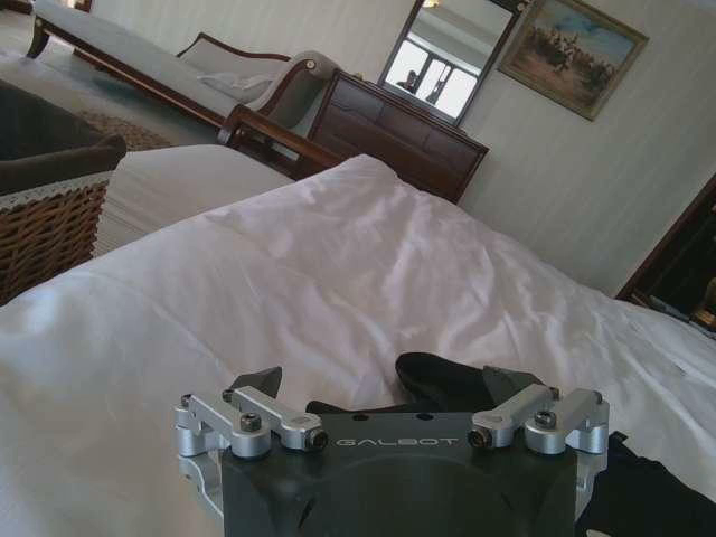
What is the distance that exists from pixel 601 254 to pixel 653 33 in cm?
153.0

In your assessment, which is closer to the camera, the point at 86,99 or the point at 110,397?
the point at 110,397

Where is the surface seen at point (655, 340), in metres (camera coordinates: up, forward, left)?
(-0.194, 1.273, -0.859)

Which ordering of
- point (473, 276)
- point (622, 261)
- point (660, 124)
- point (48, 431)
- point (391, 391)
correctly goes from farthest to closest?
point (622, 261), point (660, 124), point (473, 276), point (391, 391), point (48, 431)

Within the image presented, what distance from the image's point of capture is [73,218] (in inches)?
18.98

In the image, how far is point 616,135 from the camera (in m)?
3.13

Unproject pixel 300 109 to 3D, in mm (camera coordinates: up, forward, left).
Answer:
(1148, 3067, 413)

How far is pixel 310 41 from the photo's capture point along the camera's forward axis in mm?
3230

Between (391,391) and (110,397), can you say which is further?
(391,391)

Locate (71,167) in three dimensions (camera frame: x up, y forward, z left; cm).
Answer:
(10.4, 42.6, 28.1)

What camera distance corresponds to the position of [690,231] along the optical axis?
310.2 cm

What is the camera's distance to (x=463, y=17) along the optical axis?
3009 mm

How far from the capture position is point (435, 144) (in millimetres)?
2900

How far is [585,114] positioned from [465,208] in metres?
1.05

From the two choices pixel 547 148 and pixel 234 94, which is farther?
pixel 547 148

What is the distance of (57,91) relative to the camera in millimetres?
2544

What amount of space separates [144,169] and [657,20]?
3.39 meters

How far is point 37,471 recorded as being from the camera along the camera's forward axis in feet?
0.64

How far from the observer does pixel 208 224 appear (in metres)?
0.47

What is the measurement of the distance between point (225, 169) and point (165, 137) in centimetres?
171.5

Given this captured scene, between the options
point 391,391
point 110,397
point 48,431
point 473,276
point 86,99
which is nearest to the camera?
point 48,431

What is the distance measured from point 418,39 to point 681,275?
2.53m

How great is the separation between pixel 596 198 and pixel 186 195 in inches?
124.47
